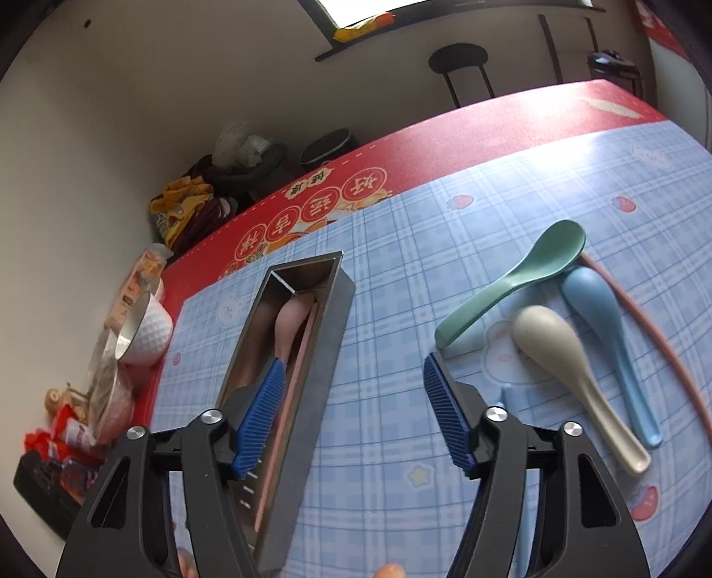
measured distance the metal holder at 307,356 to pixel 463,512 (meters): 0.150
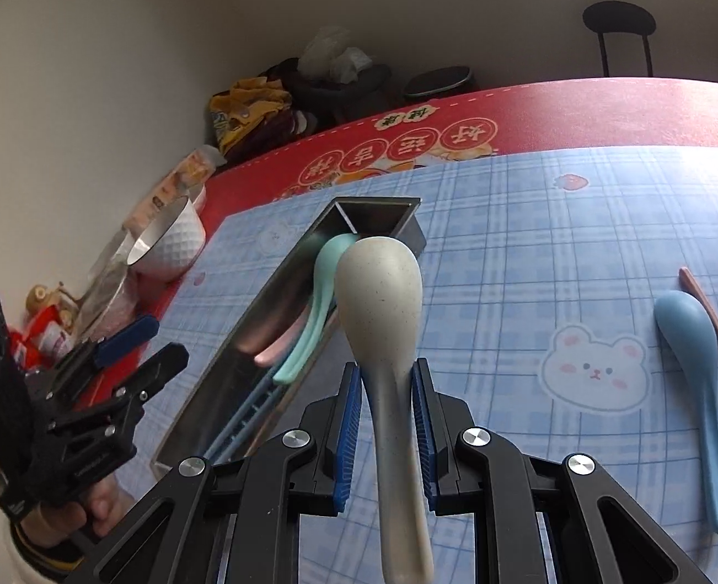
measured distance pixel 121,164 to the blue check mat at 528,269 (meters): 0.953
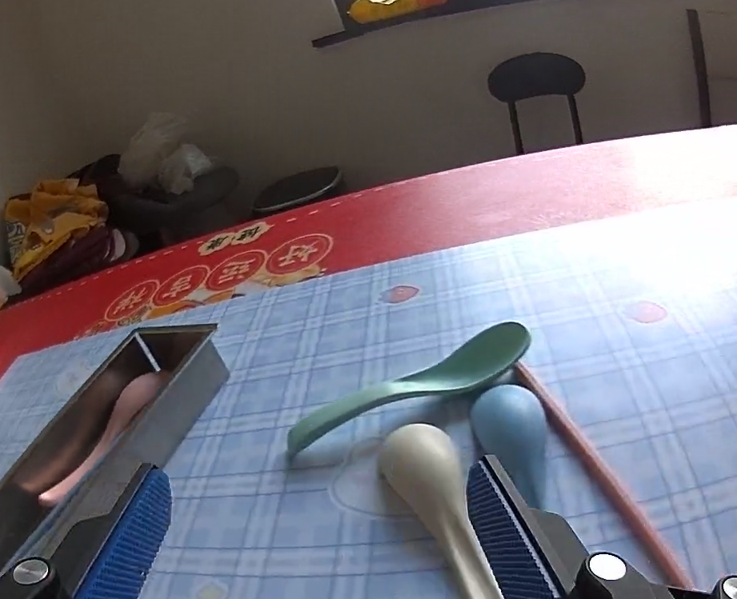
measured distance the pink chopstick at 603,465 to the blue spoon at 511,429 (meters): 0.047
